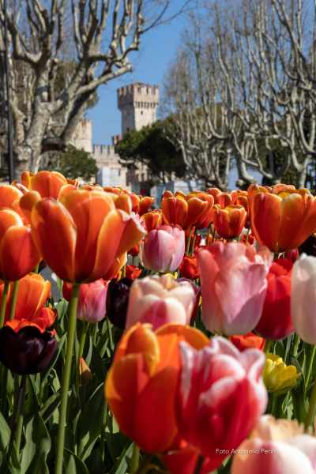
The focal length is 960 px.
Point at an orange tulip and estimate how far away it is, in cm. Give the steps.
Position in the image: (148, 383)
Opposite edges: (139, 445), (159, 328)
Size in pixels = √((159 - 139)² + (445 - 328)²) = 119 px
Actual size ≈ 6.9 cm
Distance from the camera = focal length × actual size / size in pixels = 960 × 6.9 / 119 = 55.7 cm
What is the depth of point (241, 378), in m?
0.533
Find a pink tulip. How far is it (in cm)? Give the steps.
Position in the image: (219, 397)
Opposite edges: (212, 467), (227, 340)
Size in pixels = √((227 - 212)² + (467 - 340)²) = 128 px
Actual size ≈ 7.1 cm
Distance from the camera = focal length × actual size / size in pixels = 960 × 7.1 / 128 = 53.2 cm
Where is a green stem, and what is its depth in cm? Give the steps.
Position in the image: (16, 423)
Opposite edges: (8, 471), (24, 375)
Size in pixels = √((24 - 8)² + (471 - 375)²) = 97 px
Actual size ≈ 8.3 cm
Distance from the camera = focal length × actual size / size in pixels = 960 × 8.3 / 97 = 82.1 cm
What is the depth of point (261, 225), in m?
1.053
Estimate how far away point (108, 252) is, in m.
0.745
